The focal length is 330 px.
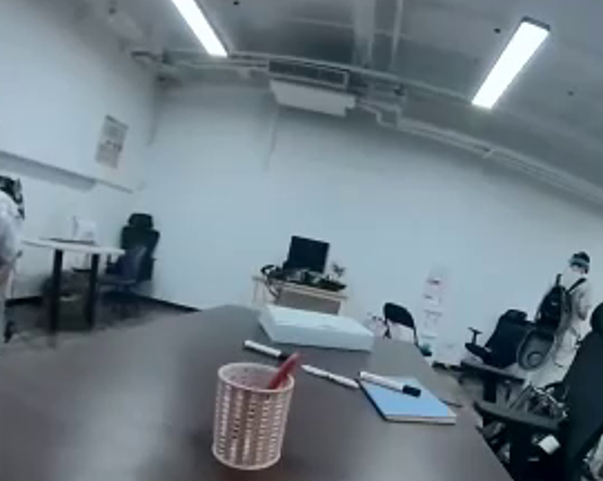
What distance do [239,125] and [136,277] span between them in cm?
235.7

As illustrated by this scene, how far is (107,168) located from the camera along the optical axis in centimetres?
426.4

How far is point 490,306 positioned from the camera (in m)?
3.70

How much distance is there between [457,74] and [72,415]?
4429mm

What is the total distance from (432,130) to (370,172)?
92.3cm

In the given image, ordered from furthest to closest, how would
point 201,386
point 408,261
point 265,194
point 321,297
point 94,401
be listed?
point 265,194, point 408,261, point 321,297, point 201,386, point 94,401

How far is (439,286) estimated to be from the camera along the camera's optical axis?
152.60 inches

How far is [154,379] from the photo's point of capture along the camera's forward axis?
532mm

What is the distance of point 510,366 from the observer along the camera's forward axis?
317.8cm

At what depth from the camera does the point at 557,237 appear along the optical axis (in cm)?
367.2

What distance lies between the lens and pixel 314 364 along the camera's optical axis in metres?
0.78

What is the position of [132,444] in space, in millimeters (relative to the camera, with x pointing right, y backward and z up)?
(-208, -336, -221)

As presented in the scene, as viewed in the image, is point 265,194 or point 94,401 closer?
point 94,401

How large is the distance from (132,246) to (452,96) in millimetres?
4311

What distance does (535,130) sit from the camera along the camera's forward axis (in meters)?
3.62

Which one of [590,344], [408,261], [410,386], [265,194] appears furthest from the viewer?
[265,194]

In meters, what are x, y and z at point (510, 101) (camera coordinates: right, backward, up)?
(2.470, -3.690, 1.874)

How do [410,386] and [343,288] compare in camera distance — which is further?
[343,288]

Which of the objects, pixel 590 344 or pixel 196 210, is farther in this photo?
pixel 196 210

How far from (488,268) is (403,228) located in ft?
3.93

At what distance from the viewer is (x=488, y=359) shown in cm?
335.7

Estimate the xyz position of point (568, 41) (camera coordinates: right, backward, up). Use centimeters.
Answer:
(234.1, -248.0, 207.6)

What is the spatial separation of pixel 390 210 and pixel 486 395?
3168mm
